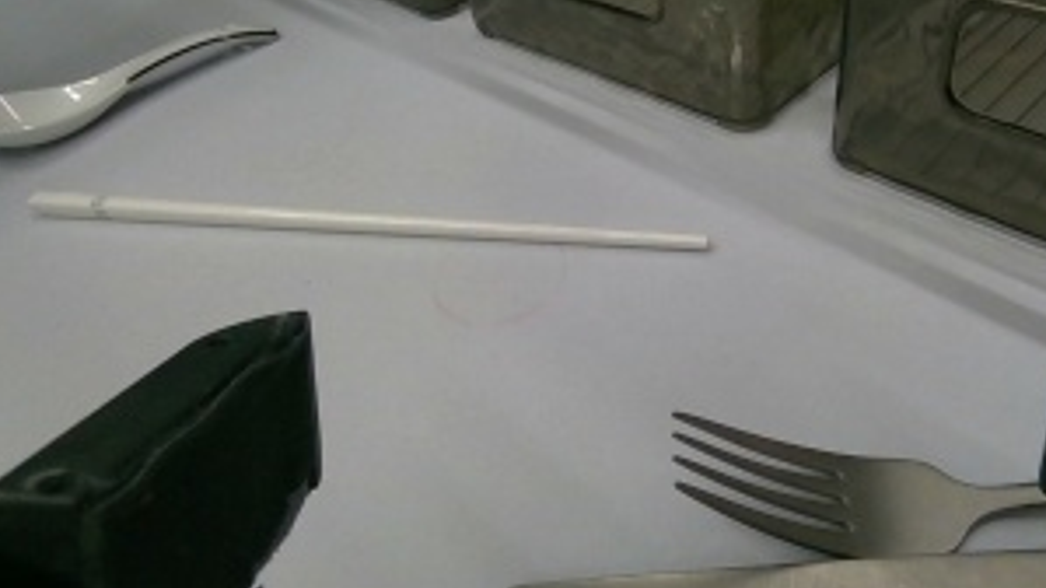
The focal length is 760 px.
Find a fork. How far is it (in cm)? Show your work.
Pixel: (897, 512)
Opposite edges: (846, 553), (865, 461)
Span in the image = sqrt((865 - 846)**2 + (553 - 461)**2) = 94 px
Real span ~ 2.0 cm
Distance from the camera = focal length * real span / span in the image = 760 * 2.0 / 94 = 16.2 cm
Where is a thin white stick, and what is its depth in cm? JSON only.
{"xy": [64, 204], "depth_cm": 27.9}
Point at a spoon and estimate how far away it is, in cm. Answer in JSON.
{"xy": [26, 117], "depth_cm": 31.4}
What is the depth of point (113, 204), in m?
0.272
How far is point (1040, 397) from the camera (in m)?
0.168
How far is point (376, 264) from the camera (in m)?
0.233
